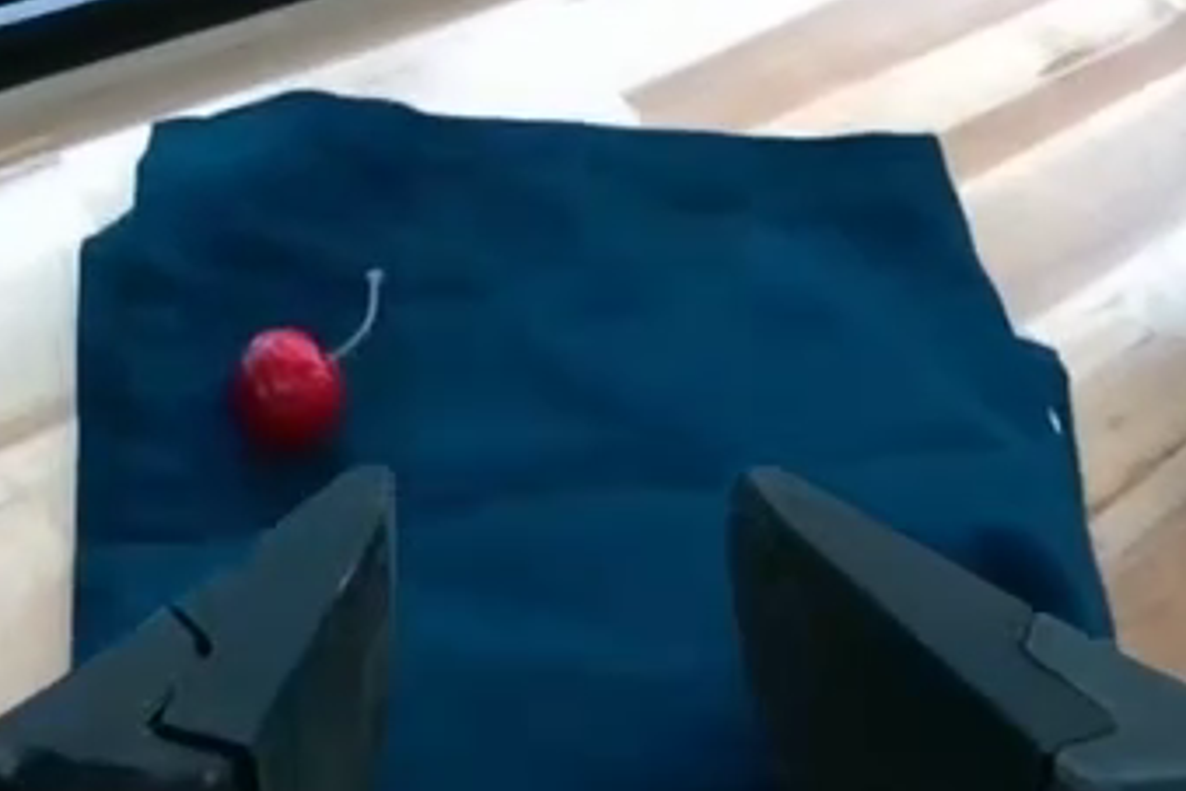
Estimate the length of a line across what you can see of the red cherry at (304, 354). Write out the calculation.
Real size: about 1.8 cm
Opposite edges: (254, 338), (341, 366)
Apparent size = sqrt((341 - 254)^2 + (366 - 338)^2) = 91 px
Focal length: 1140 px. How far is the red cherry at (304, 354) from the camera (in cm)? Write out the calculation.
Distance = focal length * real size / apparent size = 1140 * 1.8 / 91 = 22.5 cm
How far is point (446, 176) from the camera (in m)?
0.287
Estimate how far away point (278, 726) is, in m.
0.063
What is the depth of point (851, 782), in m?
0.081
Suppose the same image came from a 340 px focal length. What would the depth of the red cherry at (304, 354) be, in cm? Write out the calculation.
Distance = focal length * real size / apparent size = 340 * 1.8 / 91 = 6.7 cm
